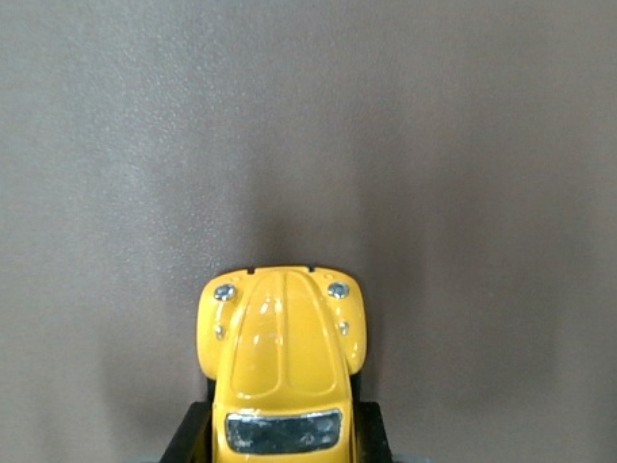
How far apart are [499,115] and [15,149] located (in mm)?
141

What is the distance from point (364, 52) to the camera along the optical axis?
0.495 ft

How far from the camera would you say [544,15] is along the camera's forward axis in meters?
0.152

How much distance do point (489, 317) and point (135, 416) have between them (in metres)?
0.113

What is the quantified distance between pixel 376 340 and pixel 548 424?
0.064 meters

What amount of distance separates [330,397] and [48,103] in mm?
112

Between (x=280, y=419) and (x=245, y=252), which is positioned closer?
(x=280, y=419)

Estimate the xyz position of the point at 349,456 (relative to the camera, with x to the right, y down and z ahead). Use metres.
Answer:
(0.010, 0.057, 0.131)

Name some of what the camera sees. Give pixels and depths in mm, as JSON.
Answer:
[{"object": "yellow beetle car", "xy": [283, 368], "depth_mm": 130}]

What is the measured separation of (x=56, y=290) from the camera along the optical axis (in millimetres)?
154

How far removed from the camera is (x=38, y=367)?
15.7cm

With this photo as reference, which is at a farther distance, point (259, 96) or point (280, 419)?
point (259, 96)

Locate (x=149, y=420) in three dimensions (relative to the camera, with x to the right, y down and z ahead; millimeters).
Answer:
(-49, 58, 160)

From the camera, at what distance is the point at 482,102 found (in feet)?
0.506

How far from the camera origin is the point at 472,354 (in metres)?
0.163

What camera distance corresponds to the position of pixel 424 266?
159mm

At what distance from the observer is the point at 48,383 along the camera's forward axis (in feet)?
0.517
